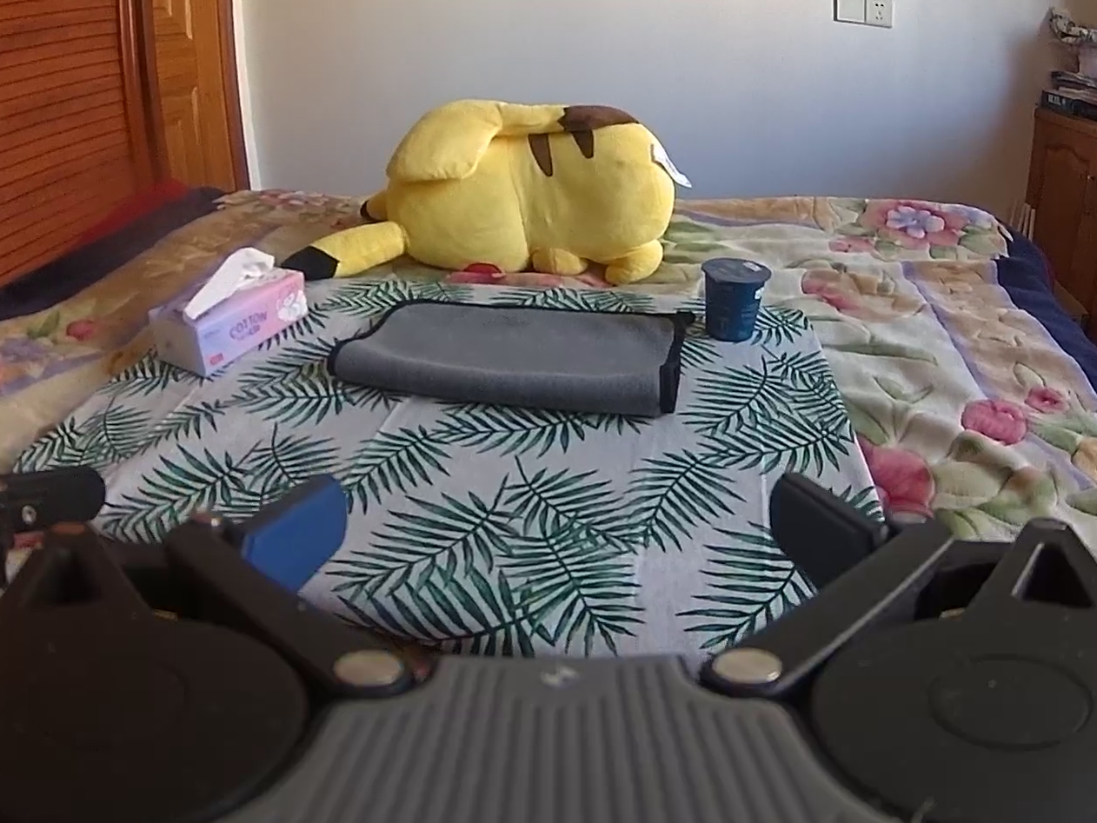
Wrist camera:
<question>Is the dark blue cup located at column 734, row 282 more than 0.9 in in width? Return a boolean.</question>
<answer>True</answer>
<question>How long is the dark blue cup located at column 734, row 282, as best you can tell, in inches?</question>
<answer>3.2 in.</answer>
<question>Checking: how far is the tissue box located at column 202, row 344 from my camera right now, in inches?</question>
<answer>21.0 in.</answer>
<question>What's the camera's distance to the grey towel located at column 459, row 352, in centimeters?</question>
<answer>57.4 cm.</answer>
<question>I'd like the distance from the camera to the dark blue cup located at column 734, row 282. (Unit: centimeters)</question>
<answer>58.9 cm.</answer>
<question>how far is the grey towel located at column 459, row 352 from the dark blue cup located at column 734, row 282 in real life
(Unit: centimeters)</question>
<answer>26.2 cm.</answer>
